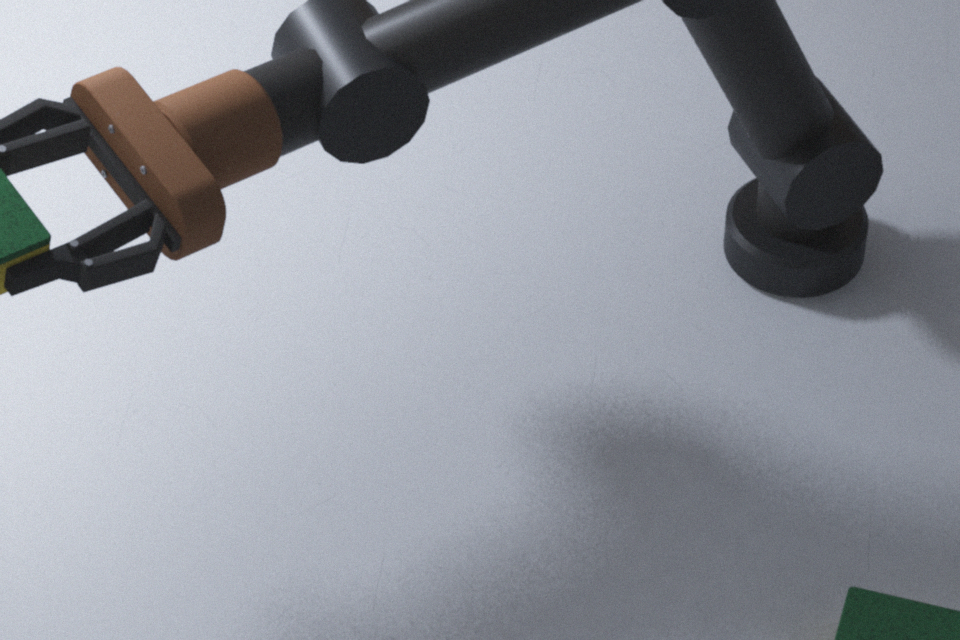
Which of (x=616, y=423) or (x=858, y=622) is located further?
(x=616, y=423)

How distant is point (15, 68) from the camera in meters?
1.995

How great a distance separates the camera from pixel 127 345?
1.800 m

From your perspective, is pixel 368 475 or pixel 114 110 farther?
pixel 368 475

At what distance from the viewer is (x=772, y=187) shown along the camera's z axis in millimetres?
1769

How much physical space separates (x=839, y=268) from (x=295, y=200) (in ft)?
1.230

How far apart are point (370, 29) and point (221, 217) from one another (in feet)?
0.522

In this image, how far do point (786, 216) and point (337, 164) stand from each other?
335 mm

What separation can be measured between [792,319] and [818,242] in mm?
53

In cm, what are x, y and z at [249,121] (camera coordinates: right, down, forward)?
(-13.4, -11.5, 160.2)

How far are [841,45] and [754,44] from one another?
361 mm

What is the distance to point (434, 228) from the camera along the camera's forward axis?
1.877 m

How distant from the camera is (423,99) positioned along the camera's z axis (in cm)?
165.6

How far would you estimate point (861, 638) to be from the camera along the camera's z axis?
5.203ft

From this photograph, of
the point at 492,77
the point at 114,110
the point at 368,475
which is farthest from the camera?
the point at 492,77

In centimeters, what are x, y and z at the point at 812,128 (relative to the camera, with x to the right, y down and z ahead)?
(21.0, -12.1, 174.1)

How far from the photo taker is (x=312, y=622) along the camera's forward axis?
1.639m

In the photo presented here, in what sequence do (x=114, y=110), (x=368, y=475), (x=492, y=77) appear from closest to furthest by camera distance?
1. (x=114, y=110)
2. (x=368, y=475)
3. (x=492, y=77)

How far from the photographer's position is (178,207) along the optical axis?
1556 millimetres

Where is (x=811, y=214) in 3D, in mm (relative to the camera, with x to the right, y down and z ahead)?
(213, -68, 1778)

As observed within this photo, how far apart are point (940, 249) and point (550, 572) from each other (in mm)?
387

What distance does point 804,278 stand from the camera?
5.942 ft

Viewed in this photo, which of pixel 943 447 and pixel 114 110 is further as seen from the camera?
pixel 943 447
